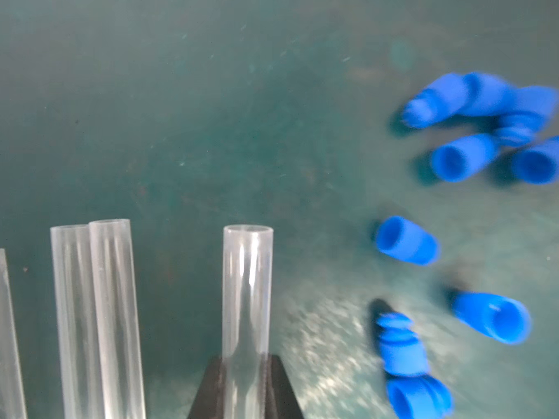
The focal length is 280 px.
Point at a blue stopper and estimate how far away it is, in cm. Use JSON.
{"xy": [459, 159], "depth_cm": 11.0}
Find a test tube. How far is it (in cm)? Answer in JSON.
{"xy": [111, 232], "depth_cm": 11.5}
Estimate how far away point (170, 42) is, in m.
0.120
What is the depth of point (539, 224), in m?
0.121
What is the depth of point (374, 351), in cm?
11.7
